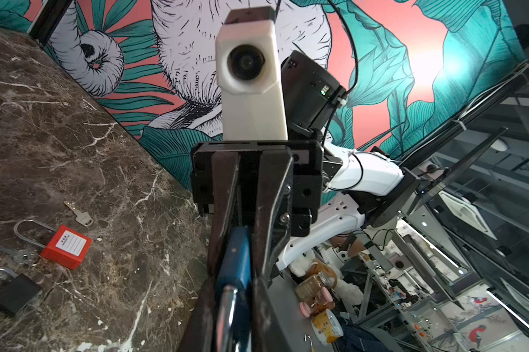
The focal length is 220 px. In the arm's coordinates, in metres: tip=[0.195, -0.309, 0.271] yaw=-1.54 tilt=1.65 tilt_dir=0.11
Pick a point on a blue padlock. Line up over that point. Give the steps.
Blue padlock: at (239, 253)
Where the gripper would land: (230, 291)
Offset right in the picture ≈ -0.007 m, after correcting for the viewing angle (in raw pixels, the point is right of the landing spot)
Offset up in the picture ≈ 0.005 m
Picture right, in the arm's axes = (cos(yaw), sin(yaw)) = (cos(-1.54), sin(-1.54)) = (0.031, -1.000)
Picture up, in the arm's axes = (-sin(yaw), cos(yaw)) = (1.000, 0.031)
Move = offset right × picture right + offset up × picture up = -0.007 × (0.031, -1.000) + 0.005 × (1.000, 0.031) = (0.005, 0.007) m
New position = tip + move = (0.195, -0.309) + (0.005, 0.007) = (0.200, -0.302) m
Distance to move = √(0.005² + 0.007²) = 0.009 m
Lined up before moving (within 0.02 m)? 0.009 < 0.02, so yes
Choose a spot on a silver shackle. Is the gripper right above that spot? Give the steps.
Silver shackle: at (228, 317)
Where the gripper would land: (230, 291)
Offset right in the picture ≈ -0.010 m
Offset up in the picture ≈ -0.021 m
Picture right, in the arm's axes = (cos(yaw), sin(yaw)) = (cos(-1.54), sin(-1.54)) = (0.031, -1.000)
Picture up, in the arm's axes = (-sin(yaw), cos(yaw)) = (1.000, 0.031)
Move = offset right × picture right + offset up × picture up = -0.010 × (0.031, -1.000) + (-0.021) × (1.000, 0.031) = (-0.021, 0.009) m
New position = tip + move = (0.195, -0.309) + (-0.021, 0.009) = (0.174, -0.300) m
Distance to move = √((-0.021)² + 0.009²) = 0.023 m
Lined up (within 0.02 m)? 0.023 ≥ 0.02, so no
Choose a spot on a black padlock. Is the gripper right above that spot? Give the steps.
Black padlock: at (11, 292)
Where the gripper would land: (230, 291)
Offset right in the picture ≈ -0.087 m
Offset up in the picture ≈ 0.106 m
Picture right, in the arm's axes = (cos(yaw), sin(yaw)) = (cos(-1.54), sin(-1.54)) = (0.031, -1.000)
Picture up, in the arm's axes = (-sin(yaw), cos(yaw)) = (1.000, 0.031)
Move = offset right × picture right + offset up × picture up = -0.087 × (0.031, -1.000) + 0.106 × (1.000, 0.031) = (0.103, 0.090) m
New position = tip + move = (0.195, -0.309) + (0.103, 0.090) = (0.298, -0.219) m
Distance to move = √(0.103² + 0.090²) = 0.137 m
Lined up (within 0.02 m)? 0.137 ≥ 0.02, so no
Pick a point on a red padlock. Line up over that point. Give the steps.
Red padlock: at (66, 247)
Where the gripper would land: (230, 291)
Offset right in the picture ≈ -0.078 m
Offset up in the picture ≈ 0.171 m
Picture right, in the arm's axes = (cos(yaw), sin(yaw)) = (cos(-1.54), sin(-1.54)) = (0.031, -1.000)
Picture up, in the arm's axes = (-sin(yaw), cos(yaw)) = (1.000, 0.031)
Move = offset right × picture right + offset up × picture up = -0.078 × (0.031, -1.000) + 0.171 × (1.000, 0.031) = (0.169, 0.083) m
New position = tip + move = (0.195, -0.309) + (0.169, 0.083) = (0.364, -0.226) m
Distance to move = √(0.169² + 0.083²) = 0.188 m
Lined up before moving (within 0.02 m)? 0.188 ≥ 0.02, so no
